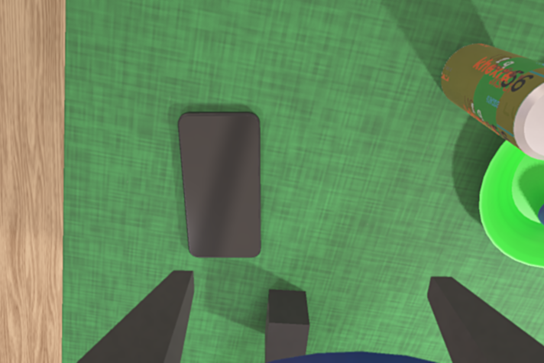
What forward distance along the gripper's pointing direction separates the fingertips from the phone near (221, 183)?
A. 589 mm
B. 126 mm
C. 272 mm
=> C. 272 mm
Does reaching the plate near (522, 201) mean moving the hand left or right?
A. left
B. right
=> B. right
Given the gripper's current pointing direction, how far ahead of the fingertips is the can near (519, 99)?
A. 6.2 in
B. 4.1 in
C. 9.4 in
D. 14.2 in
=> A. 6.2 in
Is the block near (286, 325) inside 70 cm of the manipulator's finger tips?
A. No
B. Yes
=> B. Yes
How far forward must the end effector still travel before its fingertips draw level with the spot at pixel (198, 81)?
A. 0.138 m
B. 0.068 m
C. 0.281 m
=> C. 0.281 m
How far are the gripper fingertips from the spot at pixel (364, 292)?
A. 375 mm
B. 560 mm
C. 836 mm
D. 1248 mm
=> A. 375 mm
